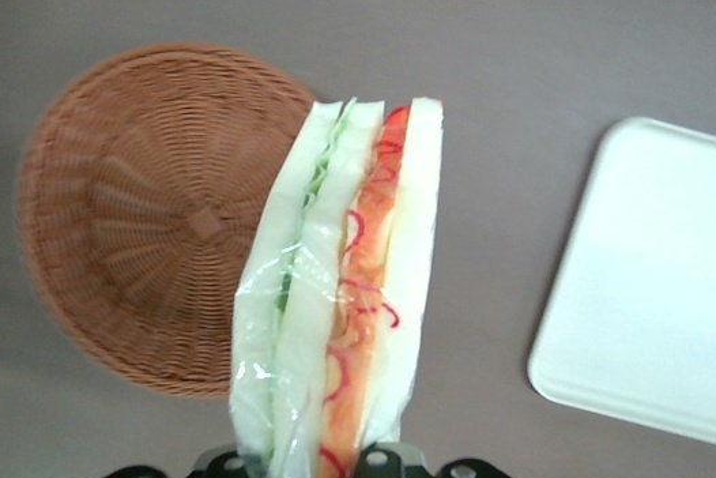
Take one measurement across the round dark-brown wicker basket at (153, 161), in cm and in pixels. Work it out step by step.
Real size ≈ 27.9 cm
Edges: (99, 360), (193, 43)
Size in the image = √((193 - 99)² + (360 - 43)²) = 331 px
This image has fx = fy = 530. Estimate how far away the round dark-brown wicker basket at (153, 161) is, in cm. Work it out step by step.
Distance from the camera = focal length × real size / size in the image = 530 × 27.9 / 331 = 44.7 cm
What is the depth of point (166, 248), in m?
0.482
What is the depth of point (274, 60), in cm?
45.2
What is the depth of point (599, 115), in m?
0.449
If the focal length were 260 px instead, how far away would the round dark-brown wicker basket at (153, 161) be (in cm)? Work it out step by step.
Distance from the camera = focal length × real size / size in the image = 260 × 27.9 / 331 = 21.9 cm
